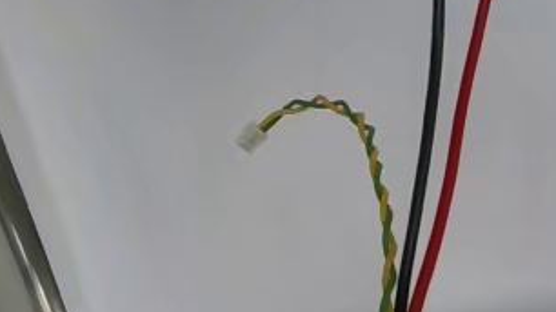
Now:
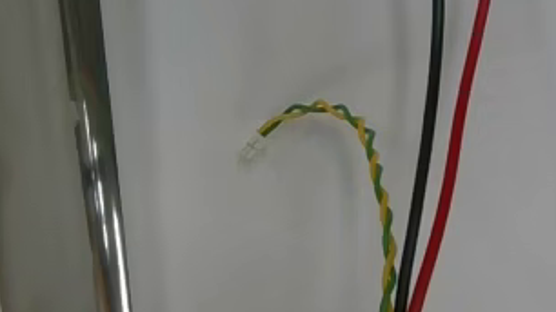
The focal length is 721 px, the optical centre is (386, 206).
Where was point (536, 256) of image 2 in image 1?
[308, 146]
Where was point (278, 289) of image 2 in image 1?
[141, 218]
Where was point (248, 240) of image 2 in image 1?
[109, 188]
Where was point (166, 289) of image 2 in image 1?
[65, 239]
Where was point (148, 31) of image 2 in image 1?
[1, 58]
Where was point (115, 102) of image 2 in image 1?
out of view
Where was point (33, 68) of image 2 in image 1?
out of view
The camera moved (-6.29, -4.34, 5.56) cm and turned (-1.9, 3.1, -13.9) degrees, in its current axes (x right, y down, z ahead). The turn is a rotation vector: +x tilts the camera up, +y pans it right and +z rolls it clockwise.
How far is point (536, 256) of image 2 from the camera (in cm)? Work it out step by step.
In image 1: (308, 146)
Lens distortion: small
With the camera's turn undone = (308, 146) rotated by (1.9, -3.1, 13.9) degrees = (288, 100)
Parallax in x = 288 - 536 = -248 px
Pixels from centre = 288 - 386 = -98 px
Depth = (focal length * move right - pixels from centre * move ahead) / parallax = (721 * (-6.29) - (-98) * 5.56) / (-248) = (-4535.09 - (-544.88)) / (-248) = -3990.21 / (-248) = 16.1 cm
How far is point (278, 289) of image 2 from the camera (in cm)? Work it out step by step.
In image 1: (141, 218)
Lens distortion: small
With the camera's turn undone = (141, 218) rotated by (1.9, -3.1, 13.9) degrees = (104, 129)
Parallax in x = 104 - 278 = -174 px
Pixels from centre = 104 - 386 = -282 px
Depth = (focal length * move right - pixels from centre * move ahead) / parallax = (721 * (-6.29) - (-282) * 5.56) / (-174) = (-4535.09 - (-1567.92)) / (-174) = -2967.17 / (-174) = 17.1 cm
